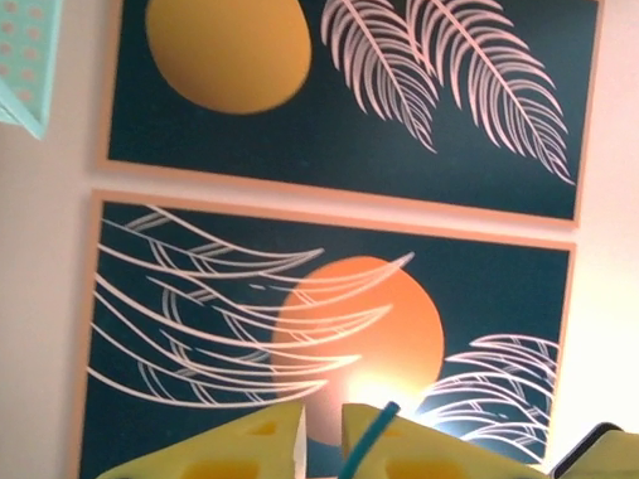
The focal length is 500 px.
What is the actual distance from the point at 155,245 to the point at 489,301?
16.98 inches

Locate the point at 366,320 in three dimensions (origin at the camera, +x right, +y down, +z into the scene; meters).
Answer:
(0.057, 0.099, 0.611)

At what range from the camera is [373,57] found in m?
0.598

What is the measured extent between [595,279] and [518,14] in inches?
15.19

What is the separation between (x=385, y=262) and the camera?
0.615 metres

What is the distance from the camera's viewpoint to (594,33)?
2.281 ft

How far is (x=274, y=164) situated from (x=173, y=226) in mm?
131

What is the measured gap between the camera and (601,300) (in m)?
0.727

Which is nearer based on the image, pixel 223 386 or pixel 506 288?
pixel 223 386

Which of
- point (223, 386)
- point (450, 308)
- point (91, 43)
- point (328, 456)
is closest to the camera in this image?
point (91, 43)

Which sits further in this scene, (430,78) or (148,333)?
(430,78)

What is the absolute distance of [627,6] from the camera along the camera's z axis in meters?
0.710

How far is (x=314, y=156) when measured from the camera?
581mm

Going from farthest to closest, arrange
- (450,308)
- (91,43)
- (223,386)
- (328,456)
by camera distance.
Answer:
(450,308)
(328,456)
(223,386)
(91,43)

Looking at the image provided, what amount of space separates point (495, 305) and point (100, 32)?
0.573m

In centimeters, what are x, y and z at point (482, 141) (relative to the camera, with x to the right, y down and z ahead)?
(21.1, -12.7, 64.9)

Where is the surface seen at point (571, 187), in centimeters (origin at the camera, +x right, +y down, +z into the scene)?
(35.3, -7.3, 69.8)

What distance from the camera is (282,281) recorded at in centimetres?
57.6

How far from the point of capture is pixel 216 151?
1.789 feet

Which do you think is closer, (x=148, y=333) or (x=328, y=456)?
(x=148, y=333)

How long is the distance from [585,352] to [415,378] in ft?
0.917

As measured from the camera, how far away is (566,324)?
0.709 metres

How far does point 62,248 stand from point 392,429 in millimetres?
500
